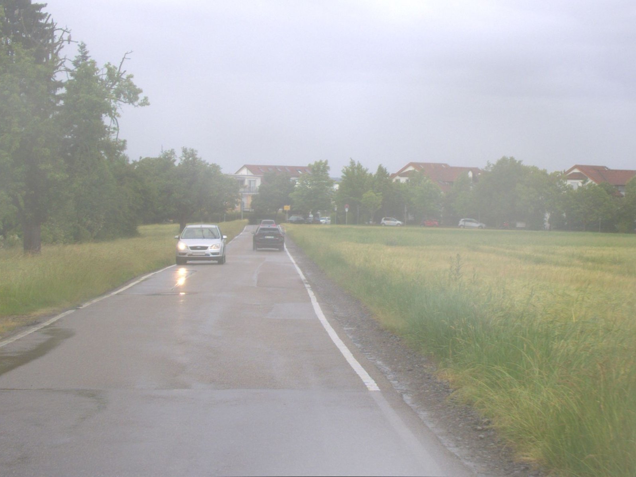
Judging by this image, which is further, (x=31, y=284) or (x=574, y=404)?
(x=31, y=284)

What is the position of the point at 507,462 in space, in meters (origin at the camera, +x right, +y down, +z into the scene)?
(1.28, 1.50, 9.16)

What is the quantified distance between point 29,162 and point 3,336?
27669 millimetres

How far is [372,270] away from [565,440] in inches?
953

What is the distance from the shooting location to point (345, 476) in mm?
8746

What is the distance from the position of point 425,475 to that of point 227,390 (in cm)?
420

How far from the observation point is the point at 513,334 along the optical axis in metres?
12.2

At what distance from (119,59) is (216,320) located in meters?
25.9

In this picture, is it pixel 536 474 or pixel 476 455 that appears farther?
pixel 476 455

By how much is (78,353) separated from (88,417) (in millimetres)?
5218

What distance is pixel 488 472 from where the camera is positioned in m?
8.99

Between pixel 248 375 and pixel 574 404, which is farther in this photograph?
pixel 248 375

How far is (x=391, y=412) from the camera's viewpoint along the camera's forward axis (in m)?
11.4

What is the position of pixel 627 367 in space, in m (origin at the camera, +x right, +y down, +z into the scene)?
(1.97, 0.82, 8.65)

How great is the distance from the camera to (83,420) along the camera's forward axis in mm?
10736

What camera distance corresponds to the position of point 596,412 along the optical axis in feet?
27.2

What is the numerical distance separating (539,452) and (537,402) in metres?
0.50

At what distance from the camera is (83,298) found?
89.3 feet

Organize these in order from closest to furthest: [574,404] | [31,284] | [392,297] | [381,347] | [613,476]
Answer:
[613,476], [574,404], [381,347], [392,297], [31,284]

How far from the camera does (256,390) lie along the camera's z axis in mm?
12683

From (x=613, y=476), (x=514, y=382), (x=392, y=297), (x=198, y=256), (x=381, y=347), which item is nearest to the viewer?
(x=613, y=476)

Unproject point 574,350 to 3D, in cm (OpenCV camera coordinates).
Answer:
(202, 88, 1072)

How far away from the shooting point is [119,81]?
46.7 meters
